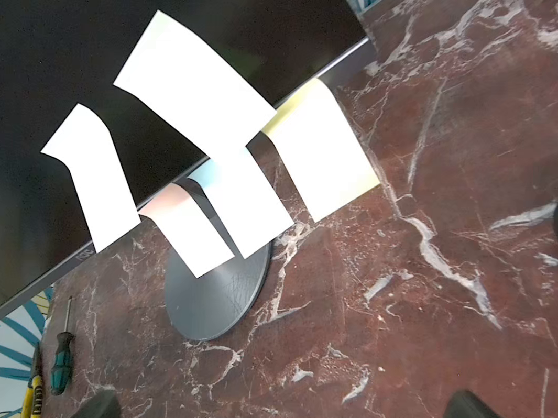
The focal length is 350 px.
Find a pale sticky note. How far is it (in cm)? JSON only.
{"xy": [329, 169], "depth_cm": 22.6}
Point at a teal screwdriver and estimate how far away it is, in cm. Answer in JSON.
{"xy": [64, 354], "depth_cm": 63.2}
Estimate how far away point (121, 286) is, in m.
0.62
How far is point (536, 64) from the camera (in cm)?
31.5
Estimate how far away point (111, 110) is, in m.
0.21
